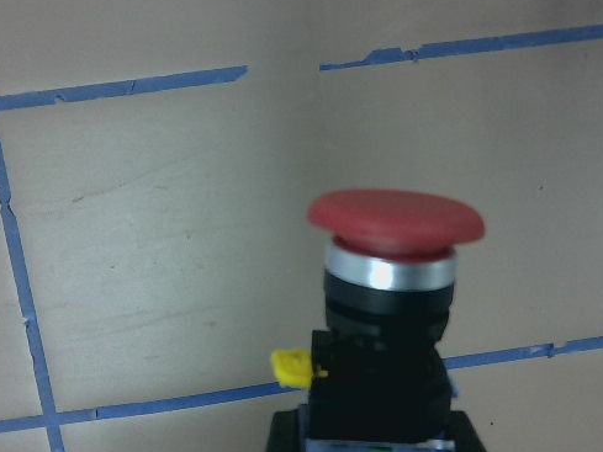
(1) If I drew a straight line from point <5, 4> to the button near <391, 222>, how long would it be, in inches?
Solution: ~14.9 in.
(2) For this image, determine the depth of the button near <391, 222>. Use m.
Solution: ~0.134 m.
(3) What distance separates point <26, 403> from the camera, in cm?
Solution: ~44.2 cm.
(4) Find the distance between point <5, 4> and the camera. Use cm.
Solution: ~40.1 cm.
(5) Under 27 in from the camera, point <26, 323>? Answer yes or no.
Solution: Yes.
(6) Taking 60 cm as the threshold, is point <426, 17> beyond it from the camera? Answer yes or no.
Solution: No.
